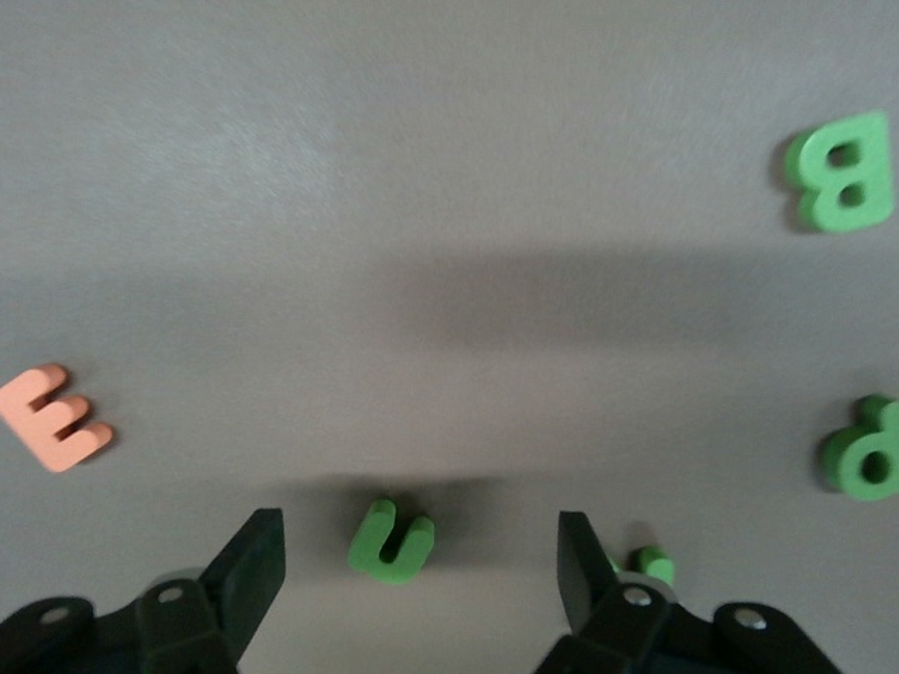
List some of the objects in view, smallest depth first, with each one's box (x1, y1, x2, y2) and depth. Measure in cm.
- green letter: [785, 111, 893, 233]; 15.8 cm
- green letter: [348, 498, 435, 584]; 17.8 cm
- green letter: [823, 395, 899, 501]; 18.1 cm

